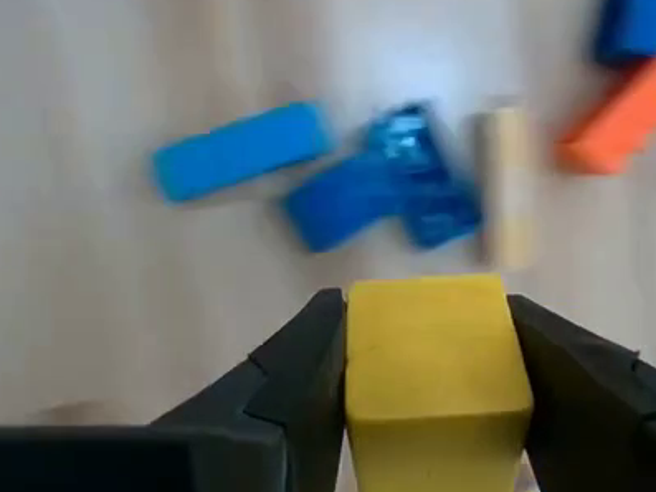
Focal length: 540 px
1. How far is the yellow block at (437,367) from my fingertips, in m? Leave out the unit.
0.022
